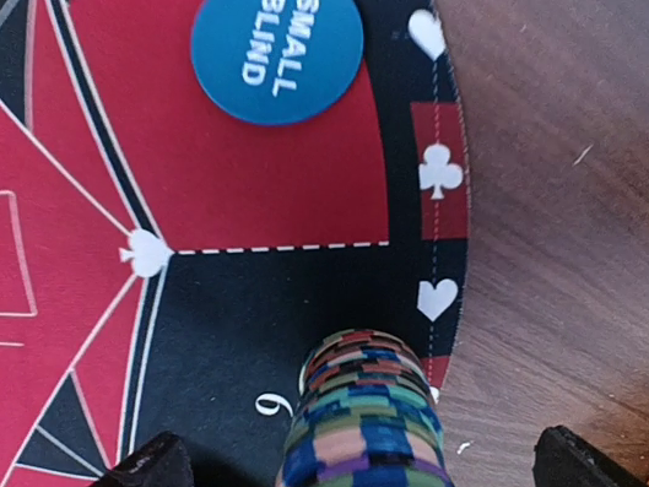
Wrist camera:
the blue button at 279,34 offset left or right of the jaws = left: 2.3 centimeters
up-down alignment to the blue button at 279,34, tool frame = up: 9.7 centimeters
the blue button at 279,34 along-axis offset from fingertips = 5.7 centimeters
